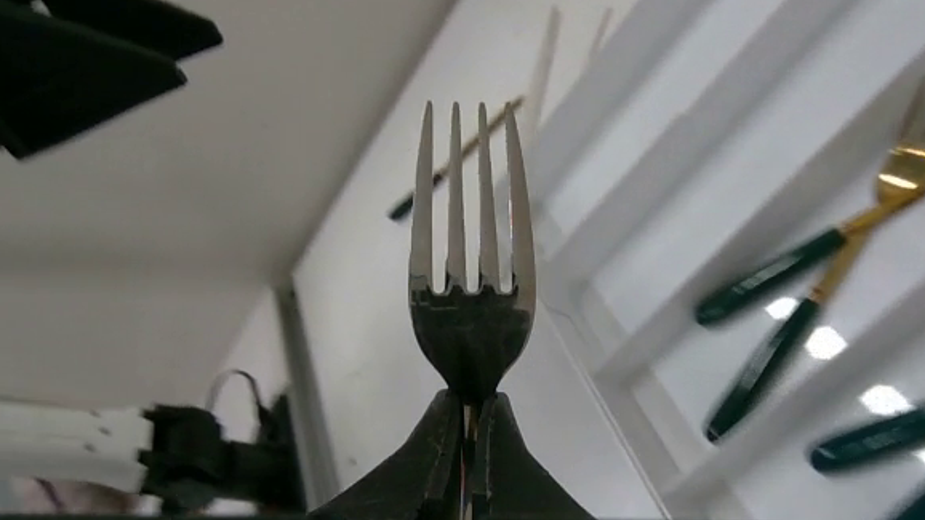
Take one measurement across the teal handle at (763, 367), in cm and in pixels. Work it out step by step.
Actual span ≈ 8.3 cm
Edges: (710, 438), (813, 301)
Span in pixels = √((813 − 710)² + (438 − 301)²) = 171 px
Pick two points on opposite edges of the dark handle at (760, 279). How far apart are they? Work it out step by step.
Actual span ≈ 7.9 cm
Edges: (697, 318), (839, 232)
Span in pixels = √((839 − 697)² + (318 − 232)²) = 166 px
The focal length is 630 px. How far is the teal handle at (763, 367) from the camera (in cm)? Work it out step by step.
Distance from the camera = focal length × actual span / span in pixels = 630 × 8.3 / 171 = 30.6 cm
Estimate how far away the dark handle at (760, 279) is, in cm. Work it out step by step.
Distance from the camera = focal length × actual span / span in pixels = 630 × 7.9 / 166 = 30.0 cm
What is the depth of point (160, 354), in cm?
88.4
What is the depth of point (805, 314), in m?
0.296
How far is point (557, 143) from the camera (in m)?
0.456
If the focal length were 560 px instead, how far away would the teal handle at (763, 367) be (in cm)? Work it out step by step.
Distance from the camera = focal length × actual span / span in pixels = 560 × 8.3 / 171 = 27.2 cm
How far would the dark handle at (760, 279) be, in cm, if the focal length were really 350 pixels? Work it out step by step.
Distance from the camera = focal length × actual span / span in pixels = 350 × 7.9 / 166 = 16.7 cm
